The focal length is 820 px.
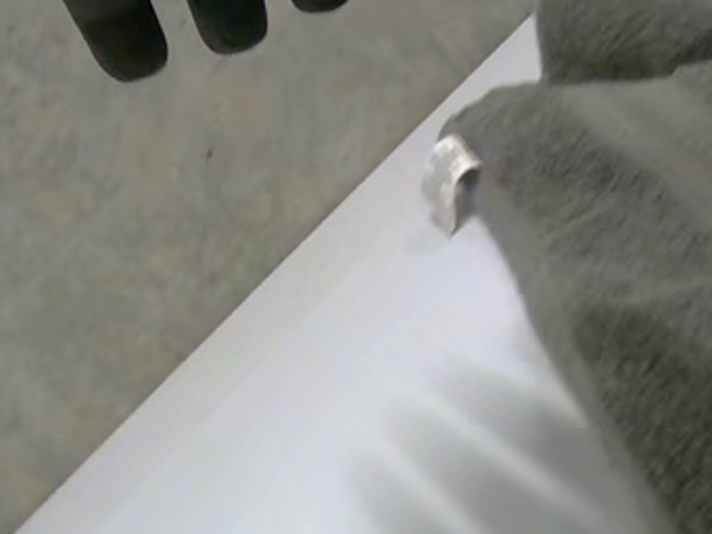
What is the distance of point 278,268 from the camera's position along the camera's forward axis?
661 mm

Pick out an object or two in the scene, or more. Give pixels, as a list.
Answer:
- label (454,178)

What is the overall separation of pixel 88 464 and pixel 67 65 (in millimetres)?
290

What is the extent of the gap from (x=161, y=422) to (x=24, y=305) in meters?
0.139

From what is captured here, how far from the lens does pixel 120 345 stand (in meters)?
0.649

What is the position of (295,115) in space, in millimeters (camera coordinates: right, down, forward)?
(-46, -120, 663)

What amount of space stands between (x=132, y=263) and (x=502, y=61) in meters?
0.330

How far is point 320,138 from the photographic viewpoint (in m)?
0.671

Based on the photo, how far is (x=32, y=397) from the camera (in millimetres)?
637

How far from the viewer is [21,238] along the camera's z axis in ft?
2.040

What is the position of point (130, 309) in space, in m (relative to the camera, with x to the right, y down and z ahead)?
(-0.168, 0.032, 0.647)

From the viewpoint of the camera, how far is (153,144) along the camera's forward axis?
63.7cm

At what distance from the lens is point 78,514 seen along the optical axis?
1.868 feet

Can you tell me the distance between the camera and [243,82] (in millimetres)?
649

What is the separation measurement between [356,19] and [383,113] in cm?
7.8
